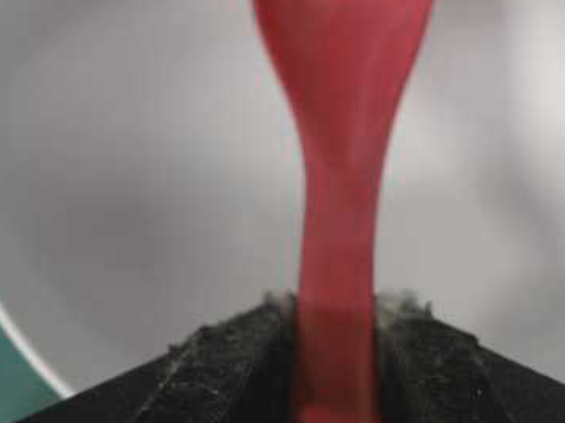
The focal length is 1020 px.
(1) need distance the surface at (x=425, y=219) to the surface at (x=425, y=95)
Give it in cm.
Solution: 3.0cm
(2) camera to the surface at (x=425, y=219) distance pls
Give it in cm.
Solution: 24.7cm
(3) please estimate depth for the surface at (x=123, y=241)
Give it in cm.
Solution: 23.8cm
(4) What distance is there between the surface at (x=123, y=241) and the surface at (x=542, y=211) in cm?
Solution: 9.6cm
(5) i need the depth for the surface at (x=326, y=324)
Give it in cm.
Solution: 15.8cm
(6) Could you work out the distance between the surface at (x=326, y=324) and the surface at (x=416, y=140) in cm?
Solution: 10.2cm
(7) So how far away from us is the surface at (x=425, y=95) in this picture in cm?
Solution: 24.8cm
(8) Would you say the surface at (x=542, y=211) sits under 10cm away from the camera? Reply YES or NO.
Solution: NO
